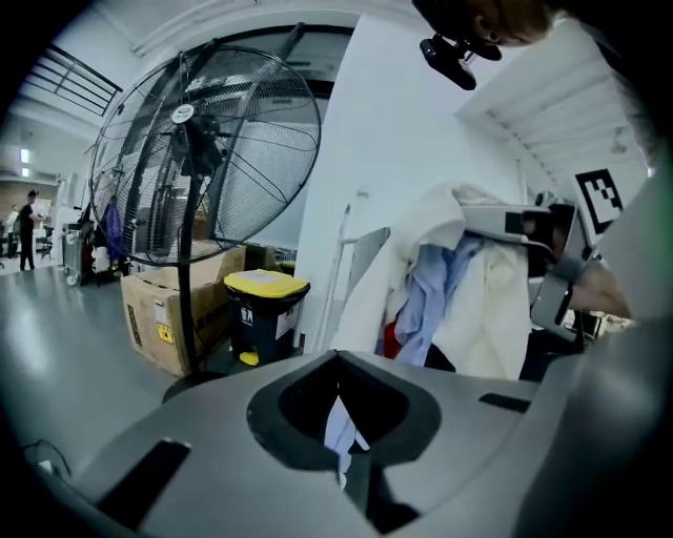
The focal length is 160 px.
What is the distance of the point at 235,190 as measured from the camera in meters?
1.26

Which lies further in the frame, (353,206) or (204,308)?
(353,206)

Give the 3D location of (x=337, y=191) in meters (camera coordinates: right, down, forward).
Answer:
(0.013, -0.545, 1.020)

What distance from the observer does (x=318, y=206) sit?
102.3 cm

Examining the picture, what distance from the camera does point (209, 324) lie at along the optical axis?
78.8cm

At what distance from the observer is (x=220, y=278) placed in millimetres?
864

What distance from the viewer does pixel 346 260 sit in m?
0.96

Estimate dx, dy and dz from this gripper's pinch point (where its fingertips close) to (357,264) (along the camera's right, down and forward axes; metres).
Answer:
(0.084, -0.083, 0.557)

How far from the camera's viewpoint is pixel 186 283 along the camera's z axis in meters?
0.41

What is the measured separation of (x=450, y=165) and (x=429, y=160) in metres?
0.22

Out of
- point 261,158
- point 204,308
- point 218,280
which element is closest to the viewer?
point 204,308

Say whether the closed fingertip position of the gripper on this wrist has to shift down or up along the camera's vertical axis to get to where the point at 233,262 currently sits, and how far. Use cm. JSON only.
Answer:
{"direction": "up", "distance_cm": 11.7}

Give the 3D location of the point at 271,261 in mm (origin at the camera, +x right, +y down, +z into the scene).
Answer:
(-726, -116, 1749)

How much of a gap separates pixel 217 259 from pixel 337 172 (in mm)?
984

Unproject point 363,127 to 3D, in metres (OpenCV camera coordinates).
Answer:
(0.214, -1.096, 0.956)

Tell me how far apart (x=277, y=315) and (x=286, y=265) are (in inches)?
44.81

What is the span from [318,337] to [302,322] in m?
0.47

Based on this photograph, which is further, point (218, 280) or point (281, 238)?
point (281, 238)

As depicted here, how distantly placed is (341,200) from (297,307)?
2.546 feet

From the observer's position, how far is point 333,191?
101.9cm

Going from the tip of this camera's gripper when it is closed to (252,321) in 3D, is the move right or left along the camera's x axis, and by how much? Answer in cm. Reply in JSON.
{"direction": "left", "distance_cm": 44.7}

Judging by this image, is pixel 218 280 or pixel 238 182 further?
pixel 238 182

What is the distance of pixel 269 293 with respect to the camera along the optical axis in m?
0.71

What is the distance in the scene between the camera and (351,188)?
40.26 inches

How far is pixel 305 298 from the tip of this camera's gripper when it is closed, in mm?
984

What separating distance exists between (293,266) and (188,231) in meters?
1.45

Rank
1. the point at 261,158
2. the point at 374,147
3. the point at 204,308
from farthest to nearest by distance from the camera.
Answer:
the point at 261,158 > the point at 374,147 > the point at 204,308
